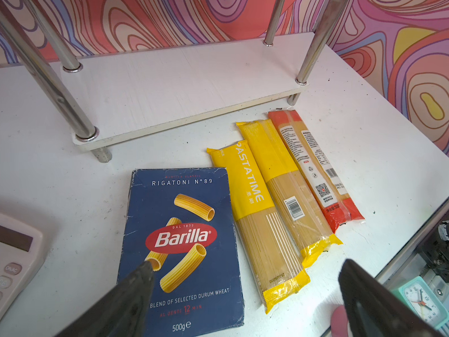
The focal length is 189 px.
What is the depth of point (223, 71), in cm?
43.8
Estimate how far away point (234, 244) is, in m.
0.254
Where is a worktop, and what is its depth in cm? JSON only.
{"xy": [61, 190], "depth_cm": 31.0}
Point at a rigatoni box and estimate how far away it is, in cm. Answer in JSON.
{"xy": [183, 233], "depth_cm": 25.0}
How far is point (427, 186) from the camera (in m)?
0.481
